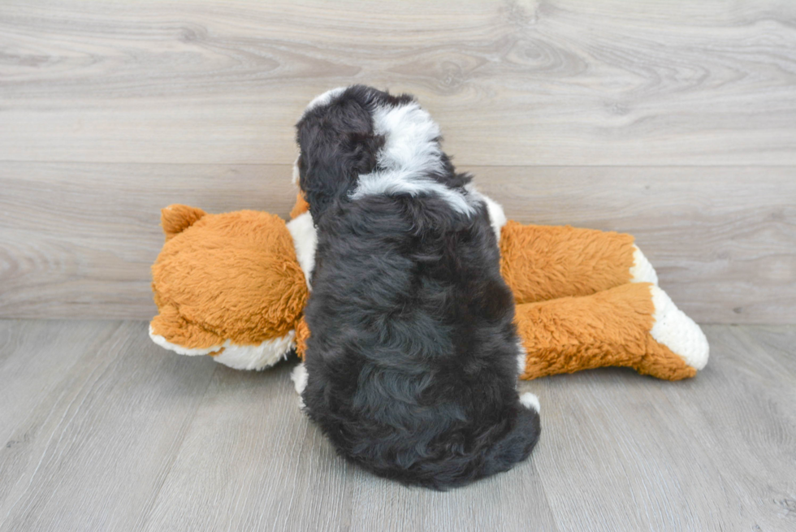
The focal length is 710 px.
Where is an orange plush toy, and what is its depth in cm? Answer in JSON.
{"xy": [539, 266], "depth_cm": 64.7}
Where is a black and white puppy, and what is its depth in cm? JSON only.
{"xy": [404, 300], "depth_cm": 49.4}
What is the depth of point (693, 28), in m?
0.642
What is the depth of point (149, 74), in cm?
65.6
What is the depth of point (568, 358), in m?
0.622
